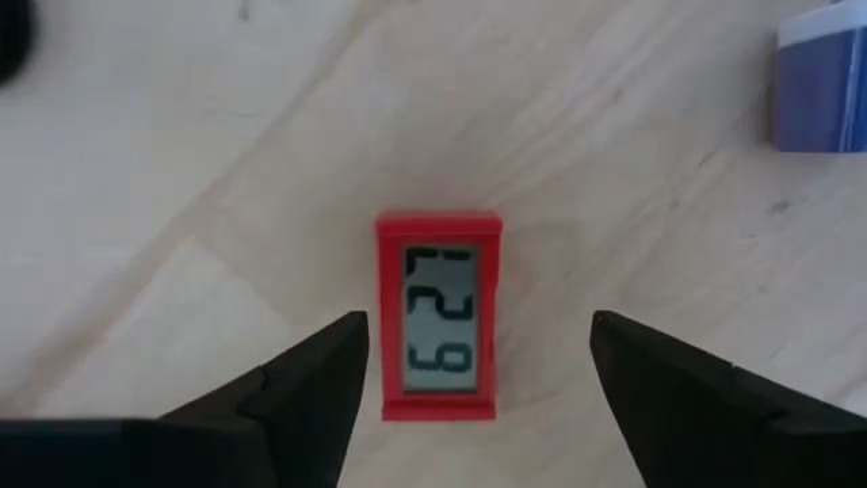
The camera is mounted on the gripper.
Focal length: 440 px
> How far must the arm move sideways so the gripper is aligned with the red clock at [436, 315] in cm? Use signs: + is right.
-1.0
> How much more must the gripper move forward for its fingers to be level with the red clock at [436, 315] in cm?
1.3
